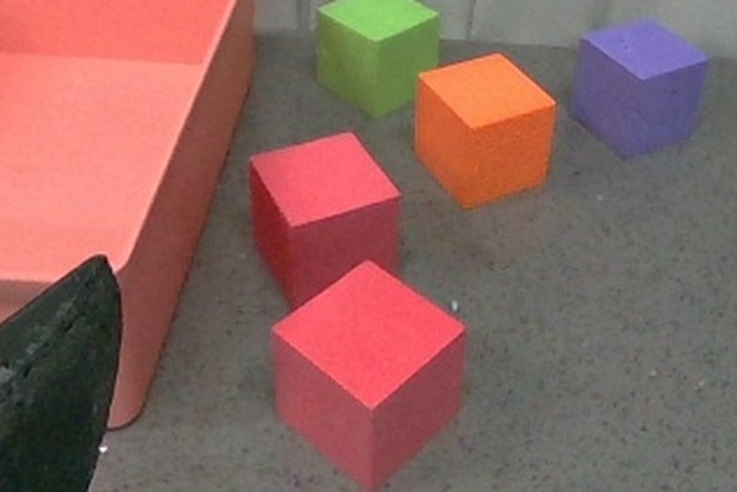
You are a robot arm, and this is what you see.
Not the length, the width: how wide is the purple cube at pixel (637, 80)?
About 8.3 centimeters.
